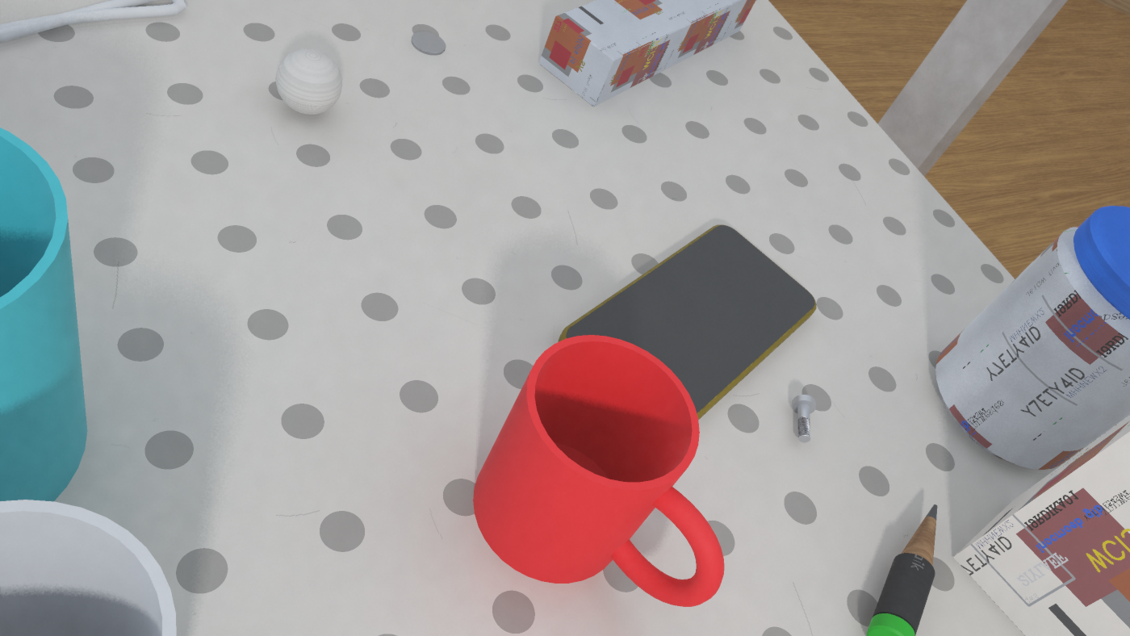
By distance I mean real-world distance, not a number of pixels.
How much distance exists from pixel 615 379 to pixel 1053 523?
0.202 metres

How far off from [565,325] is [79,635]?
0.814 ft

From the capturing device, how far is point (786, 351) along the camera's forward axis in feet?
1.633

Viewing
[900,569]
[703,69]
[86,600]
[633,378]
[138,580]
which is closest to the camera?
[138,580]

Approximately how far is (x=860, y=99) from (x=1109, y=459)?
1.976m

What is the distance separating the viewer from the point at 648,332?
0.461 m

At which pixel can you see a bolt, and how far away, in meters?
[804,412], 0.461 meters

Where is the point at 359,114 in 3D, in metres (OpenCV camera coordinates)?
(-0.112, -0.111, 0.508)

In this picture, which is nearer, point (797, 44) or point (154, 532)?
point (154, 532)

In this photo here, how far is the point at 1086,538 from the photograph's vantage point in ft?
1.278

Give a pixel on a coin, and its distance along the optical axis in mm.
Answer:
(428,43), 567 mm

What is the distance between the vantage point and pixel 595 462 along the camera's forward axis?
40.5 centimetres

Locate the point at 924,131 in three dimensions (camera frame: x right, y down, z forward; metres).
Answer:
(0.618, -0.320, 1.598)

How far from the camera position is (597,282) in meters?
0.484

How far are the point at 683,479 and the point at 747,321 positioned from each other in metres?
0.108

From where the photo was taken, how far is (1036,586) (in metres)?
0.414

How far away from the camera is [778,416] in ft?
1.527

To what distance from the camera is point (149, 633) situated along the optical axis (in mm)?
247

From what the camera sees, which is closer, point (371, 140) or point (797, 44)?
point (371, 140)
